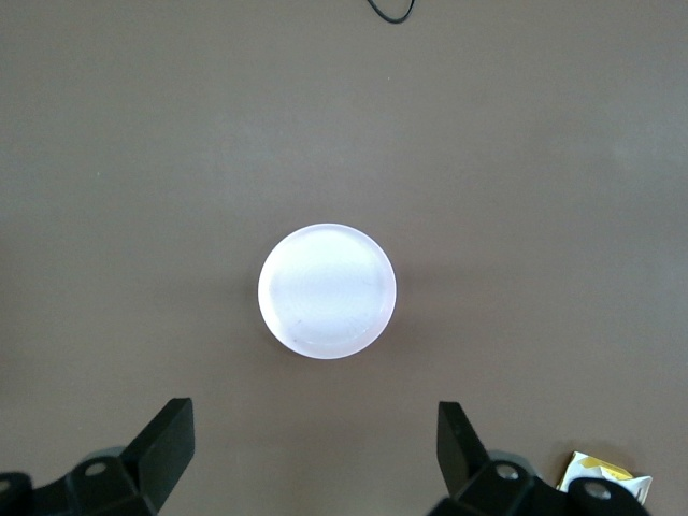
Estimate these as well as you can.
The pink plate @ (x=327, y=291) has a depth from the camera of 57.6 centimeters.
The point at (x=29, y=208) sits 53.4 centimeters from the camera.
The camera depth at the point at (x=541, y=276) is 60.0 centimeters.
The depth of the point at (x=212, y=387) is 58.1 centimeters.
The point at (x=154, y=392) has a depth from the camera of 57.5 centimeters.
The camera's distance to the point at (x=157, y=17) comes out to 51.9 centimeters.
